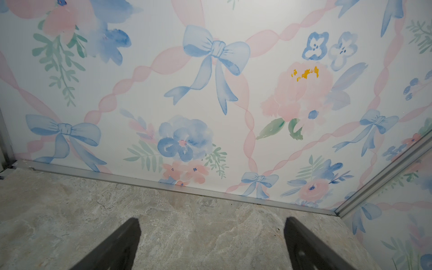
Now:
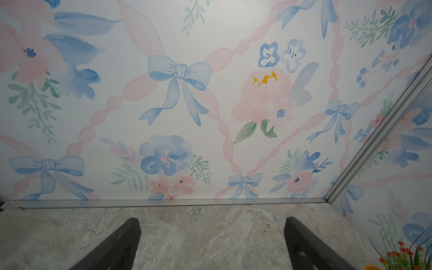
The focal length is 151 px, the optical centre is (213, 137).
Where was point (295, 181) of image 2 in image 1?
[309, 189]
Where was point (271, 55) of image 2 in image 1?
[318, 46]
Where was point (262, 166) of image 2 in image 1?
[279, 167]
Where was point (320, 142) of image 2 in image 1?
[346, 153]
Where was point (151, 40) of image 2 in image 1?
[193, 8]
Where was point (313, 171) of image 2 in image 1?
[331, 181]
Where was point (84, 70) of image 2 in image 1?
[115, 31]
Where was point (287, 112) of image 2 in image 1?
[320, 114]
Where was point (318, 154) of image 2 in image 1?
[340, 165]
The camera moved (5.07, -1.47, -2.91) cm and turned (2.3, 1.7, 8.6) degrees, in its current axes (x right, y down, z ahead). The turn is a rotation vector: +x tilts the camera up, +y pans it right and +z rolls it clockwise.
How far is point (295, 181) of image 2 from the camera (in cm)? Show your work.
In image 1: (309, 189)
Lens distortion: small
Without the rotation = (309, 189) rotated by (-2.3, -1.7, -8.6) degrees = (311, 180)
Disparity in x = 311 - 295 = 16 px
Pixels from centre = 311 - 213 = 98 px
Depth = (focal length * move right - pixels from centre * move ahead) / disparity = (151 * 5.07 - 98 * (-2.91)) / 16 = (765.57 - (-285.18)) / 16 = 1050.75 / 16 = 65.7 cm
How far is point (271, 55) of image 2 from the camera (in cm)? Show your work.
In image 1: (318, 46)
Lens distortion: small, but non-square pixels can throw off triangulation
Estimated depth: about 38.7 cm
